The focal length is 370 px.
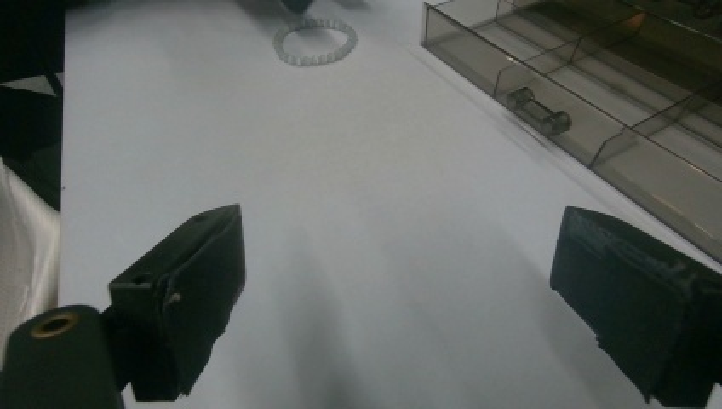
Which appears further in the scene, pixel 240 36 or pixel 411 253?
pixel 240 36

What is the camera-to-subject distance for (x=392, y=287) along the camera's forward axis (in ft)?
0.49

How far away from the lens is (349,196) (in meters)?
0.18

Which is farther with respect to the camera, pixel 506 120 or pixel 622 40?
pixel 622 40

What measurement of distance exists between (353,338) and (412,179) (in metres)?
0.08

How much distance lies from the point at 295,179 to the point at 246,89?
93 mm

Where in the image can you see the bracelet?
[314,41]

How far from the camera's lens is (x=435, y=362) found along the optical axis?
0.429 feet

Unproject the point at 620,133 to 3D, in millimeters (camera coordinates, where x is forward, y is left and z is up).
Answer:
(162, -115, 31)

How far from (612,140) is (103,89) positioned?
0.31m

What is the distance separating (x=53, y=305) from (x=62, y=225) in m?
0.04

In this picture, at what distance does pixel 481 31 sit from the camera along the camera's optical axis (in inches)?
10.92

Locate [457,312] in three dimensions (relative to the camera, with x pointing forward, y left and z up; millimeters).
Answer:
(142, -37, -42)

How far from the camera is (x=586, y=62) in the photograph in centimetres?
24.6

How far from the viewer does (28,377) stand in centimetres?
4.8

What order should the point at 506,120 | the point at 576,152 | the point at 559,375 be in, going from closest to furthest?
the point at 559,375, the point at 576,152, the point at 506,120

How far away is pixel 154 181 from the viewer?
0.19 metres

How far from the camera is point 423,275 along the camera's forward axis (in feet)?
0.50
